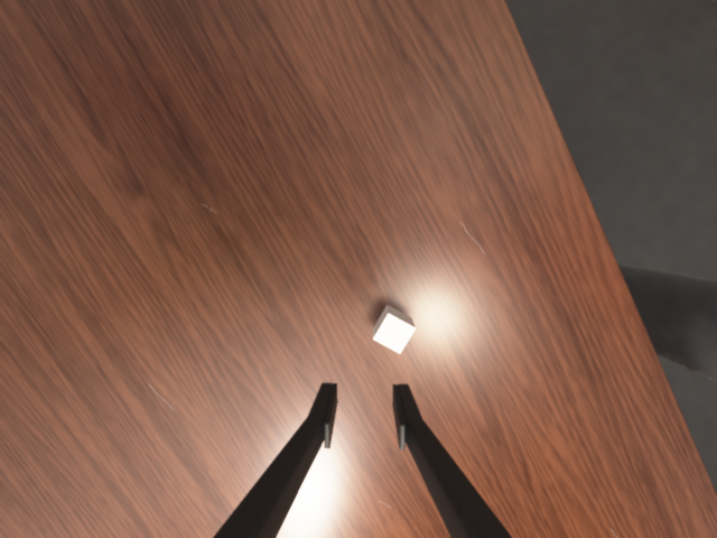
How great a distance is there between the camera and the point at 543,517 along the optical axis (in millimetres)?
246

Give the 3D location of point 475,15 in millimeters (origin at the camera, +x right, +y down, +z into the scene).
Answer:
(78, -168, 189)

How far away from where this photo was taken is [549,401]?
229mm

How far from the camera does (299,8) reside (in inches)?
7.66

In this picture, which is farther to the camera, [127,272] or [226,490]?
[226,490]

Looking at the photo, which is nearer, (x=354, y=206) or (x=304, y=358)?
(x=354, y=206)

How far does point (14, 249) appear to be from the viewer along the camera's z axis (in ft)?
0.774

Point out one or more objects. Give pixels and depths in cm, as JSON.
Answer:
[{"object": "block", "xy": [393, 328], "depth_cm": 20.3}]

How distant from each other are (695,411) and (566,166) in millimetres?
1467

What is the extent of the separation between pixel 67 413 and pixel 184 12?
346mm

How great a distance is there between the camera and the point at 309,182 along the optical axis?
213 millimetres

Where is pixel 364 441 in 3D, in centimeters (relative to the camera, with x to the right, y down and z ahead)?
(0.5, 14.8, 24.4)

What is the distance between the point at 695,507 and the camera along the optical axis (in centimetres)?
23.5

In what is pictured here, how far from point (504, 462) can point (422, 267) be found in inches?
7.13

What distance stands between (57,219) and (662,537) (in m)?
0.568

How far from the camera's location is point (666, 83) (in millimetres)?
866

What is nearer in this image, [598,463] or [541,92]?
[541,92]

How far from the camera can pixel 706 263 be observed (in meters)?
0.941
